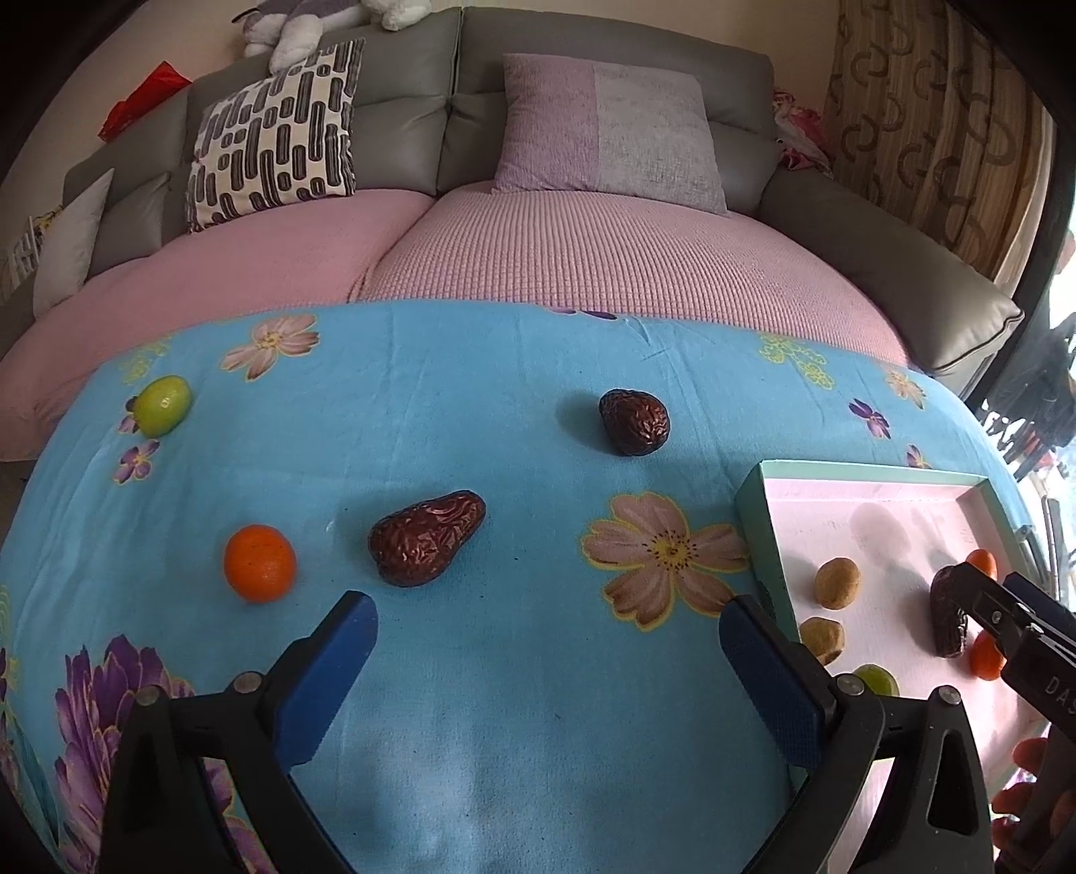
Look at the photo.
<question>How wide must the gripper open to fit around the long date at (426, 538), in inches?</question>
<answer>1.1</answer>
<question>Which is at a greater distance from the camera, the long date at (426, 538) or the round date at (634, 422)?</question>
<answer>round date</answer>
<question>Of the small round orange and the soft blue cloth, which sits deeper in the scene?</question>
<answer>soft blue cloth</answer>
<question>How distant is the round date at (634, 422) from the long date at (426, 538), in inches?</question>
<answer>4.6</answer>
